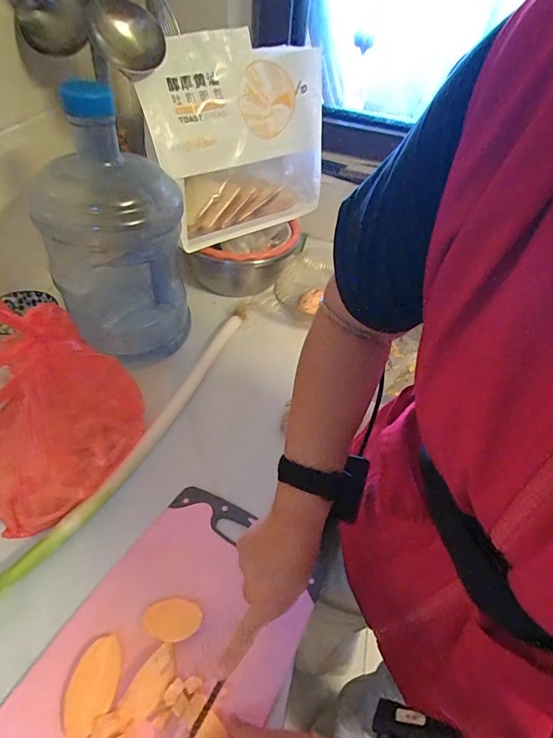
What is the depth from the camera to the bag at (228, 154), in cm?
76.3
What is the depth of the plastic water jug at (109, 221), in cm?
61.1
